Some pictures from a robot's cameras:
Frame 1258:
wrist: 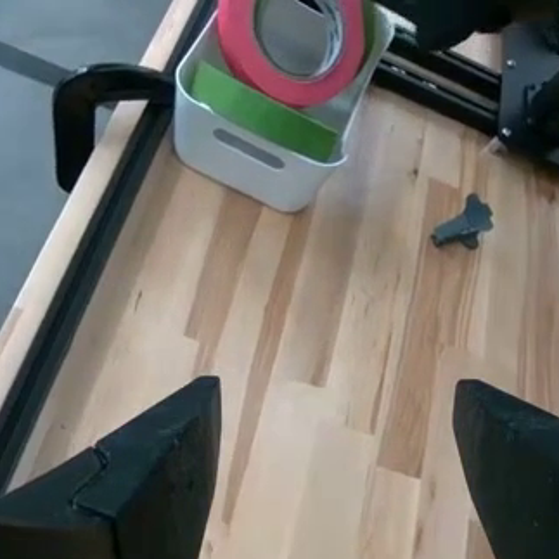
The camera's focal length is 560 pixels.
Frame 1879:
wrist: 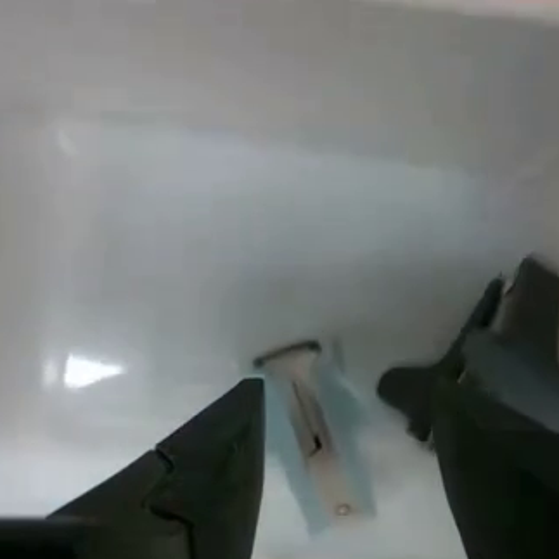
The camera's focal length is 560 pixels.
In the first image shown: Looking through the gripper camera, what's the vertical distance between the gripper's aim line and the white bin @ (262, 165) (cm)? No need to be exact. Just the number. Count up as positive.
+2
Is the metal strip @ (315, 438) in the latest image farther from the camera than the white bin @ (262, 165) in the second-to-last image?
no
